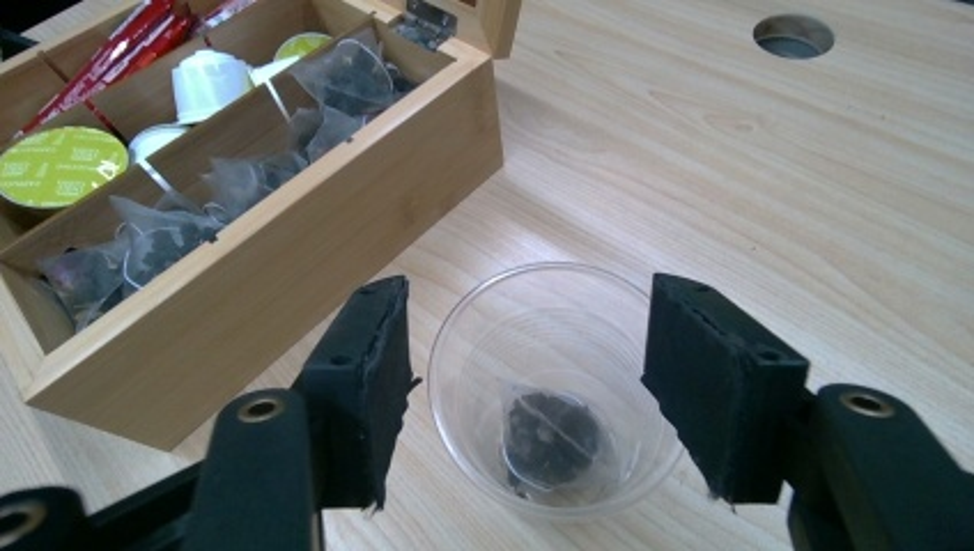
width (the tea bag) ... 45 millimeters
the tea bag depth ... 204 millimeters
